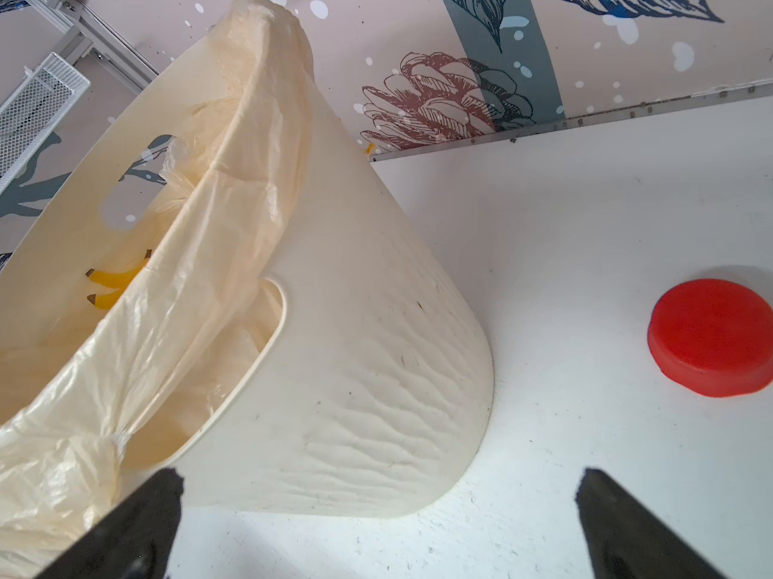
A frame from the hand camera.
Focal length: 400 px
Query: How much does the wrist need to advance for the fingertips to be even with the loose red lid located at [717, 337]? Reply in plain English.
Result: The loose red lid located at [717, 337]: 14.8 cm.
Query: Where does the loose red lid located at [717, 337] sit laterally compared with the fingertips? Reply in plain English.
Result: 21.6 cm to the right, more or less.
